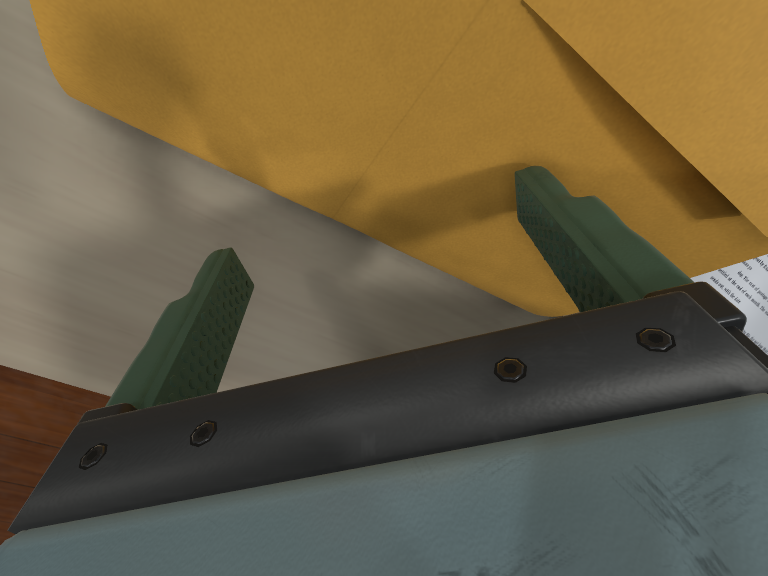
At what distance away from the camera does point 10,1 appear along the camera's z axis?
149 mm

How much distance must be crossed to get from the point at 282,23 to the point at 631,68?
0.097 m

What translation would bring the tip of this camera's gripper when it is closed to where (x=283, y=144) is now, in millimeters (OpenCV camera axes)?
(-35, -34, 1)

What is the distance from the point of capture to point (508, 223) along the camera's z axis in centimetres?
16.5

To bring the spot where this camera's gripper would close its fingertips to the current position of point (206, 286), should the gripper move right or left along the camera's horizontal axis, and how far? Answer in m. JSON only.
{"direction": "left", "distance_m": 0.055}

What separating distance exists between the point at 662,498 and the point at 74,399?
1.401 metres

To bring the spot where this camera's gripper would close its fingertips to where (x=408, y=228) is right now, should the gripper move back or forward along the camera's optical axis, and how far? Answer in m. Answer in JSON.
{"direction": "forward", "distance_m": 0.036}

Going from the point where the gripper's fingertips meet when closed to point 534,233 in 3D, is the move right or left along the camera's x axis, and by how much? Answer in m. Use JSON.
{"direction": "right", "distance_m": 0.053}

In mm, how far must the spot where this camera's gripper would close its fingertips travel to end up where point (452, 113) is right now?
50

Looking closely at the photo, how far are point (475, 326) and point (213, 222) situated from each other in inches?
6.34

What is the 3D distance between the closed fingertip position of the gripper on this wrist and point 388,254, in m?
0.066

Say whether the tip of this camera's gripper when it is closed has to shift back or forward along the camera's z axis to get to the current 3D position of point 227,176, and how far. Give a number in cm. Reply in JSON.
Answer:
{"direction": "forward", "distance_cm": 3.6}

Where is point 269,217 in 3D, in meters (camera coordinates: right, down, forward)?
(-0.058, -0.035, 0.199)

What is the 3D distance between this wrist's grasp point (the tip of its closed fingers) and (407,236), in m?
0.043

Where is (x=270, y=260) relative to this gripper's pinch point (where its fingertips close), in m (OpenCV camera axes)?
(-0.056, 0.007, 0.058)

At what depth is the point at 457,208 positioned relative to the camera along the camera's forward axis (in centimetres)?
16.9

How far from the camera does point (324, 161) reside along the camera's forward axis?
6.34 inches

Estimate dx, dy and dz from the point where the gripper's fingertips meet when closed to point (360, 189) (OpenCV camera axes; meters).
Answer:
(-0.007, -0.023, 0.024)

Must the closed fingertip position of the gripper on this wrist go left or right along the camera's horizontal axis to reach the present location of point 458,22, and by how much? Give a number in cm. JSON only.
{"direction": "right", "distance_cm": 2.5}

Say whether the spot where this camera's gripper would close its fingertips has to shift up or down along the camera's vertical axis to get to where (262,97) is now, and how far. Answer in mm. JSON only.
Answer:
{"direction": "up", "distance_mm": 44}
